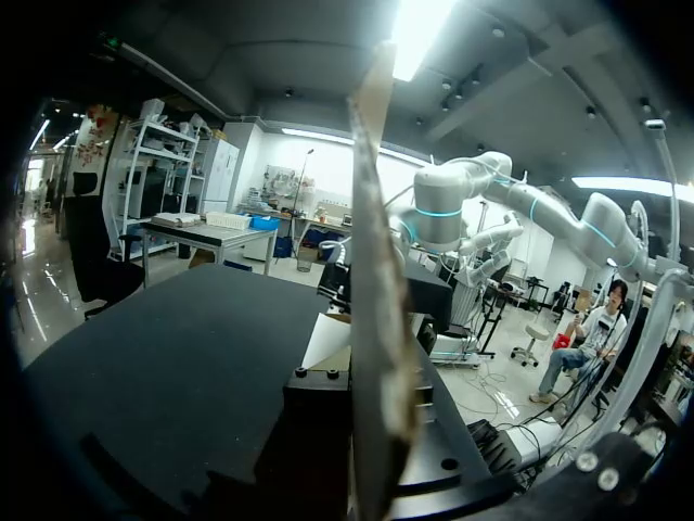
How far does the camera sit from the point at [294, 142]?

Approximately 4.22 meters.

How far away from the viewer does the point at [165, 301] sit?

About 0.38 meters from the camera.

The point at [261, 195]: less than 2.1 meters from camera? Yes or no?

no

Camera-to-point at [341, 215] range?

It's roughly 4.51 meters from the lens.

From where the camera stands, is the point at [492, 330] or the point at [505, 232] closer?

The point at [505, 232] is in front.

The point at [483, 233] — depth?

1.28 meters or so.

